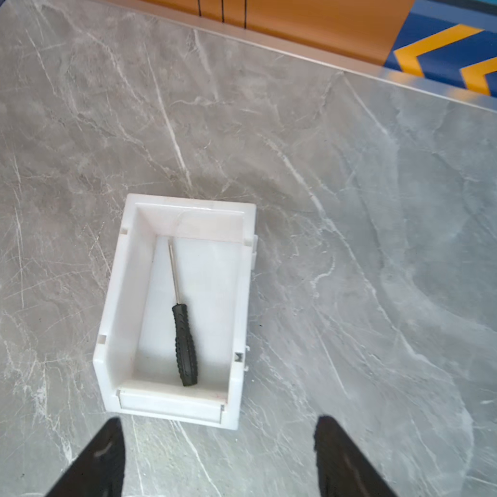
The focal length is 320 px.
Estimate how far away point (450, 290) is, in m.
0.34
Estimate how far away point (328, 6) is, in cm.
41.6
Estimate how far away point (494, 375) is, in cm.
31.1
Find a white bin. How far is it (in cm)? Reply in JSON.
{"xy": [210, 228], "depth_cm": 33.1}
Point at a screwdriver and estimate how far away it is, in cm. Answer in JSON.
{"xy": [187, 364], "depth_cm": 32.0}
